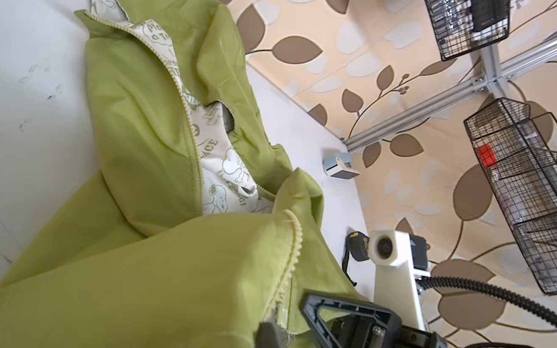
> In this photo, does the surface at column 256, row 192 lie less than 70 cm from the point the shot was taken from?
yes
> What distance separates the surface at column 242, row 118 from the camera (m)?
About 0.406 m.
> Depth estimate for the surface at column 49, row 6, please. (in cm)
Close to 30.6 cm.
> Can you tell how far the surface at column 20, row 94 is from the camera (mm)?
250 mm from the camera.
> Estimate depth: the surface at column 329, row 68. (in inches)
The surface at column 329, row 68 sits about 28.4 in away.
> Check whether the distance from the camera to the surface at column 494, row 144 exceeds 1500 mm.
no
